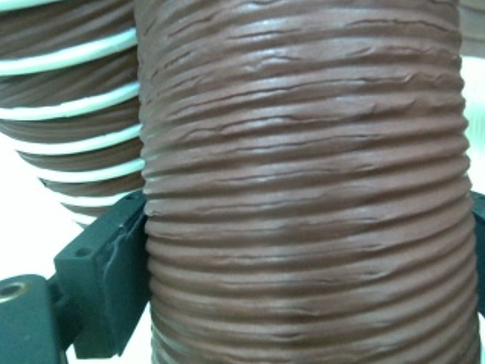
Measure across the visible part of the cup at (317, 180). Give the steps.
Physical span ~ 6.7 cm
Opposite edges: (144, 185), (468, 177)
Span in the image = sqrt((468 - 144)**2 + (185 - 177)**2) = 324 px
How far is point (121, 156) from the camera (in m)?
0.119
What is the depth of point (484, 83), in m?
0.303
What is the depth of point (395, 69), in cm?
5.7
